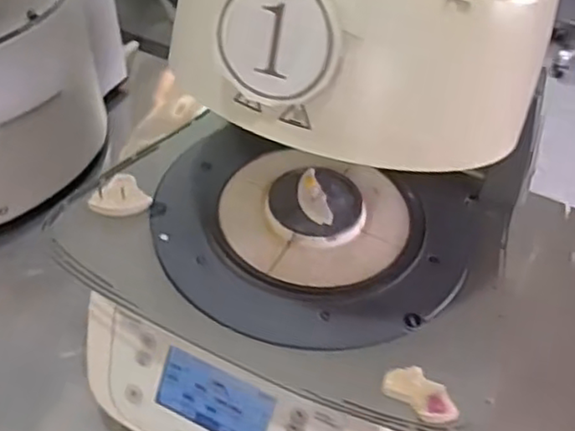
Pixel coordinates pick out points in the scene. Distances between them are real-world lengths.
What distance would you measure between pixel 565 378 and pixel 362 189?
0.292 meters

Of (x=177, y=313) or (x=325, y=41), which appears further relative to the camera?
(x=177, y=313)

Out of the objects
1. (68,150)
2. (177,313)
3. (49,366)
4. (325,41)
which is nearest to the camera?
(325,41)

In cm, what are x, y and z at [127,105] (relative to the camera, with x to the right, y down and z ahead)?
(-22.6, -15.6, 95.2)

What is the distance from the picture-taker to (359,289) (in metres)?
0.535

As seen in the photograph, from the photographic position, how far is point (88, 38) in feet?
2.652

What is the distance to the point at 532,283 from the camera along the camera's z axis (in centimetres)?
75.4

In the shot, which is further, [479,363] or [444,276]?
[444,276]

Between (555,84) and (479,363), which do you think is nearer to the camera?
(479,363)

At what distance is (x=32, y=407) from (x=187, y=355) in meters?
0.240

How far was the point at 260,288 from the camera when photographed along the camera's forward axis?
1.746 ft

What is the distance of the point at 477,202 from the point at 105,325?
34.7cm

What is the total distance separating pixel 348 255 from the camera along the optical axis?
0.555m

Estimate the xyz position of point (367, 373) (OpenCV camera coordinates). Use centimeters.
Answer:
(5.8, 11.4, 48.3)

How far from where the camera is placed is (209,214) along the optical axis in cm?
58.0

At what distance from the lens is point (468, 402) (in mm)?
471

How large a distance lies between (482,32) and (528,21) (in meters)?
0.032

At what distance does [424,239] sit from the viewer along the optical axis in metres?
0.575

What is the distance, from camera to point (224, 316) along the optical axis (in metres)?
0.517

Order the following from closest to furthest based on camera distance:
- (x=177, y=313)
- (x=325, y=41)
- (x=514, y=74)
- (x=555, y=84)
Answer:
1. (x=325, y=41)
2. (x=514, y=74)
3. (x=177, y=313)
4. (x=555, y=84)

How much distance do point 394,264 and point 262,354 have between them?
13.5 cm

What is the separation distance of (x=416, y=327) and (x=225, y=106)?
0.738 ft

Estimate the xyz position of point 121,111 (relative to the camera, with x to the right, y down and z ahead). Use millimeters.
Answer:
(-231, -145, 939)
